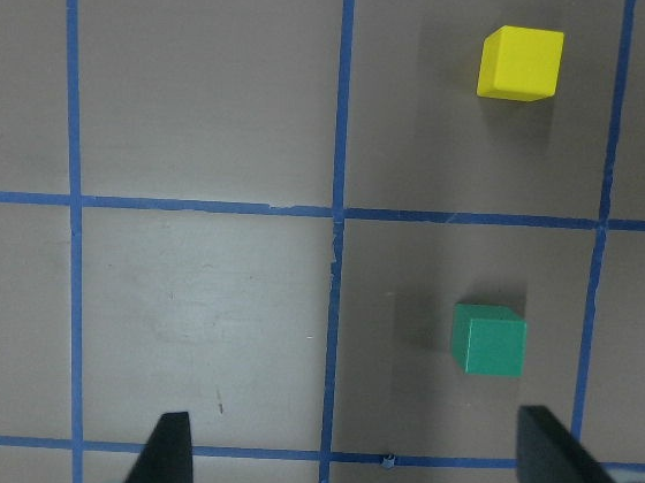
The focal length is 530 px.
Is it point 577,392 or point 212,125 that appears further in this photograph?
point 577,392

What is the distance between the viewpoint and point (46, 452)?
52.3cm

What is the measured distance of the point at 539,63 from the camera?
42.6 cm

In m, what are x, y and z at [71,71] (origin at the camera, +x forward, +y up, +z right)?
(0.465, 0.151, -0.223)

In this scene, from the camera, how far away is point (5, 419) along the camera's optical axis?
0.52 m

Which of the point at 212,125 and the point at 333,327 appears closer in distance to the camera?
the point at 212,125

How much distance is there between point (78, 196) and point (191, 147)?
0.373 feet

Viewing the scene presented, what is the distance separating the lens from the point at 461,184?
48.9 centimetres

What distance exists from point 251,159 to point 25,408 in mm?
329

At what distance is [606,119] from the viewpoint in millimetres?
482

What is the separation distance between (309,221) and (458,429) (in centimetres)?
25.1

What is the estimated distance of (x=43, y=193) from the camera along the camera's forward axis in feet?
1.58

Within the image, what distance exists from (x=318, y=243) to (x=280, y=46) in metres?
0.18

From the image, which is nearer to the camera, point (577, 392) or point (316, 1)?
point (316, 1)

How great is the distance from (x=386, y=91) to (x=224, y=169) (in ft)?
0.53

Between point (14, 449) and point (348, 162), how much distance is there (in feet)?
1.41

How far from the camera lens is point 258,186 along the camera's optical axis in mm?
485

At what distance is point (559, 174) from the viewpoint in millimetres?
489

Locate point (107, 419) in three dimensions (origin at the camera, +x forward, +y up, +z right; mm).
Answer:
(519, -173, -209)

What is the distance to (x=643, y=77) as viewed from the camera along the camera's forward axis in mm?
476

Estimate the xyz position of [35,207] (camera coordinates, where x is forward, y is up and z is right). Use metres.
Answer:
(0.484, 0.031, -0.265)
